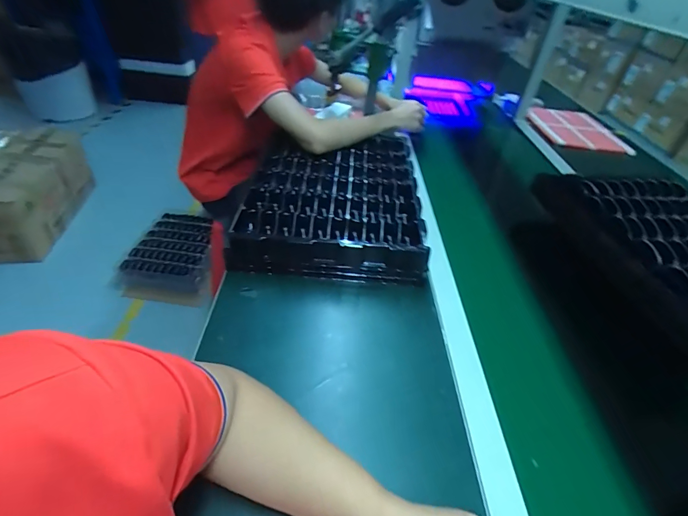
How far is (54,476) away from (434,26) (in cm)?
138.3

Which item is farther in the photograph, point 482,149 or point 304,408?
point 482,149

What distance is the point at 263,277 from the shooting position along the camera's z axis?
617mm

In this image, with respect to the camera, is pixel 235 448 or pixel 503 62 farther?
pixel 503 62

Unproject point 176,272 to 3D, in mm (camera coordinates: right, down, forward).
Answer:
(-713, 60, 1579)

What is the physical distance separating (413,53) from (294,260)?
989mm

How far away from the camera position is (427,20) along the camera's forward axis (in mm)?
1145

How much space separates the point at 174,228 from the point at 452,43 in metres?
1.432

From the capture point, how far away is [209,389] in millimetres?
323

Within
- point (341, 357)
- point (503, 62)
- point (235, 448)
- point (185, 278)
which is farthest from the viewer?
point (185, 278)

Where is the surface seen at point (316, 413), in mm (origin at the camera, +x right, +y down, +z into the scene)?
(-33, 187, 446)

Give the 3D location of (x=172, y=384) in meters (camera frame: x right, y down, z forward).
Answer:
(-0.122, 0.090, 0.264)

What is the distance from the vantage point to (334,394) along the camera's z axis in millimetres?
465

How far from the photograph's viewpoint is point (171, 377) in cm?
26.8

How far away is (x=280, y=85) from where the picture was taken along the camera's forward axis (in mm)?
850

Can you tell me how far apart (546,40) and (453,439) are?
127.9cm

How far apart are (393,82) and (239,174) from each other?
682 mm

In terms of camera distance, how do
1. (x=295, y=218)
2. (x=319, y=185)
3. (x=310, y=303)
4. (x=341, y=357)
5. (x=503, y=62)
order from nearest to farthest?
1. (x=341, y=357)
2. (x=310, y=303)
3. (x=295, y=218)
4. (x=319, y=185)
5. (x=503, y=62)

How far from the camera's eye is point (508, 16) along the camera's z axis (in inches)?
46.77

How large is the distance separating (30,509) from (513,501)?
436mm

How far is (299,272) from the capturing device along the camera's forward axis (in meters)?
0.618

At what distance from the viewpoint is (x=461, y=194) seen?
1428mm

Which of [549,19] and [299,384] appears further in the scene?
[549,19]
